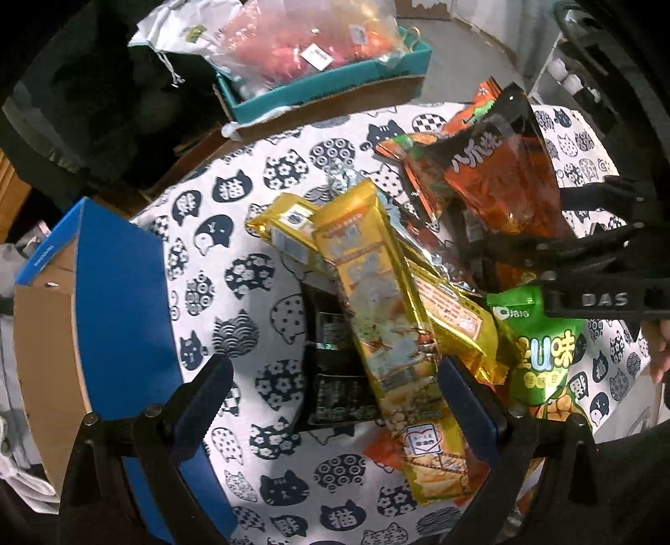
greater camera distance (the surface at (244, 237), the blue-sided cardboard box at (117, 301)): The surface at (244, 237)
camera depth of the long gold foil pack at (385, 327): 12.7 cm
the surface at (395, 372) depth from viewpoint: 12.6 cm
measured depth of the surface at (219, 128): 51.7 cm
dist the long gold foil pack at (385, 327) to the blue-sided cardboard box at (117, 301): 18.7 cm
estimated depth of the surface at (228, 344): 18.4 cm
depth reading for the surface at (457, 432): 11.6 cm
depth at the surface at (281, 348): 18.8 cm
